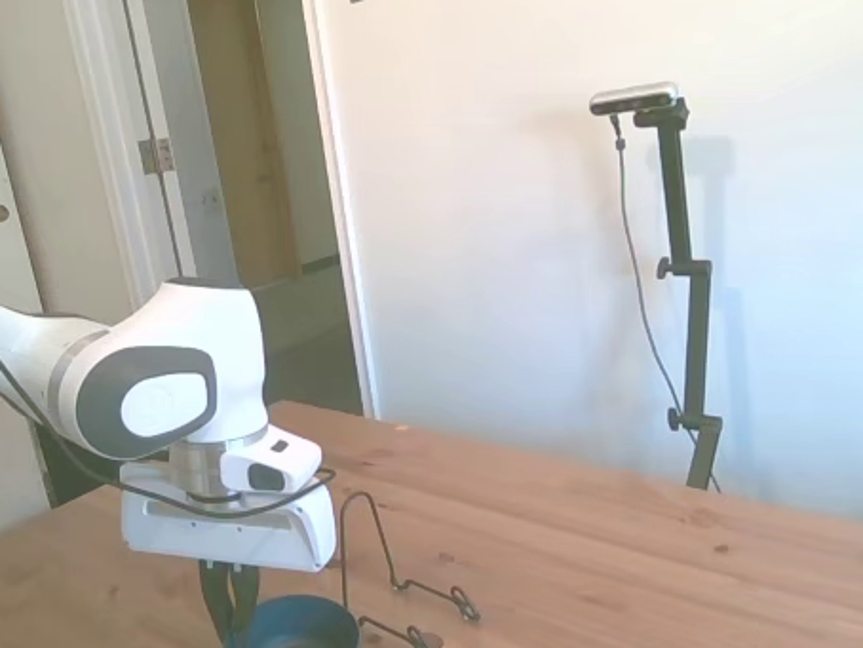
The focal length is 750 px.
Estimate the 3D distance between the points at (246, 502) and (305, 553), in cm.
6.7
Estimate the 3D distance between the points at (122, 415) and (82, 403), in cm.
2.8
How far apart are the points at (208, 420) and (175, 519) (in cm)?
13.5
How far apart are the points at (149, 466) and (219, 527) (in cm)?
8.8
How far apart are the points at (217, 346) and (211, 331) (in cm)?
1.3
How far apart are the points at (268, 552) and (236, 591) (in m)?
0.062
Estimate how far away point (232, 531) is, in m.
0.658
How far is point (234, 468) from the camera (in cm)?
62.1
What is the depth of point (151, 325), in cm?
57.5
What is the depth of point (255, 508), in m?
0.650
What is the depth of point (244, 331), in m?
0.617
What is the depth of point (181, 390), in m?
0.564
